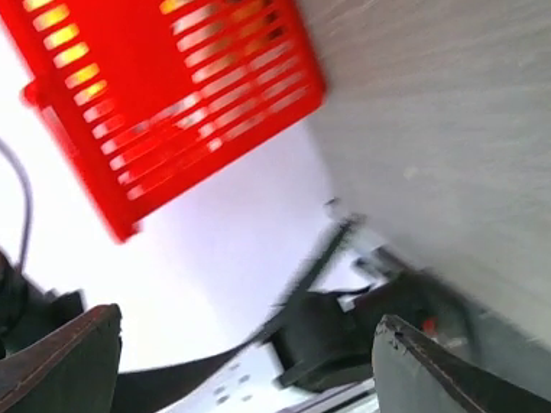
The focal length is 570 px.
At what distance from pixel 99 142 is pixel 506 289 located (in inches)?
13.28

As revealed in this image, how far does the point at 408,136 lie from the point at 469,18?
0.14 meters

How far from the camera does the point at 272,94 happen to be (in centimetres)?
52.7

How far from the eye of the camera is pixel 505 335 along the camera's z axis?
1.270ft

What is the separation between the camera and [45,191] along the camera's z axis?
0.77 metres

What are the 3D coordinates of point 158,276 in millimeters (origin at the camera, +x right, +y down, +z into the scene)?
(-173, 104, 825)

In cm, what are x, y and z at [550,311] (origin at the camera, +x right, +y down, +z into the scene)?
(15.0, 5.8, 31.0)

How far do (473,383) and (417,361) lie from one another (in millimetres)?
15

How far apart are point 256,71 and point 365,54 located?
126 millimetres

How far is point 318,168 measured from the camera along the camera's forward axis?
83.8 centimetres

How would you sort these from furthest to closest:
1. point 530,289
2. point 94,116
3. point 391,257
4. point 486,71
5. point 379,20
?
point 391,257 > point 94,116 > point 379,20 > point 530,289 > point 486,71

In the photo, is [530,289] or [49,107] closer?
[530,289]

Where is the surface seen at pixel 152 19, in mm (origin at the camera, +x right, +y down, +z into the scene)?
(-103, -155, 479)

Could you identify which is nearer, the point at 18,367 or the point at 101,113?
the point at 18,367

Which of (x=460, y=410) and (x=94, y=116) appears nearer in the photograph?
(x=460, y=410)

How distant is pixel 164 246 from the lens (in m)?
0.82

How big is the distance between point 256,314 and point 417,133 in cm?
53.9

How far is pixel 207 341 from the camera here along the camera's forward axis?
0.86 metres

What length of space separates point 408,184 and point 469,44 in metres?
0.18

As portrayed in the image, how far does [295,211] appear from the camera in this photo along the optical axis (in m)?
0.85

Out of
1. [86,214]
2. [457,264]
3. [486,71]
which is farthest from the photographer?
[86,214]

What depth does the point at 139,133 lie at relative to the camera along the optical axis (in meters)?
0.49

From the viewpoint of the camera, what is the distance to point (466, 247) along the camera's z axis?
0.39 meters
